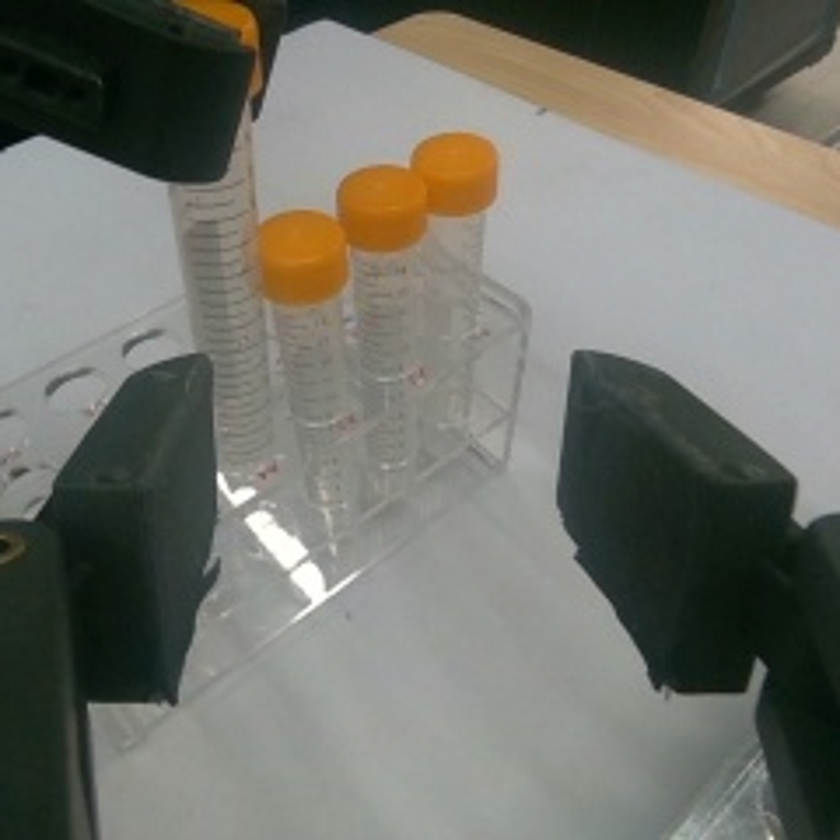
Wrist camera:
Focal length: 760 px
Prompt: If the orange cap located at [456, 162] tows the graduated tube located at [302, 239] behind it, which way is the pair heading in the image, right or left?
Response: right

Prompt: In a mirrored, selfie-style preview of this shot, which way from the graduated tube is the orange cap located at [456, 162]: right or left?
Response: left

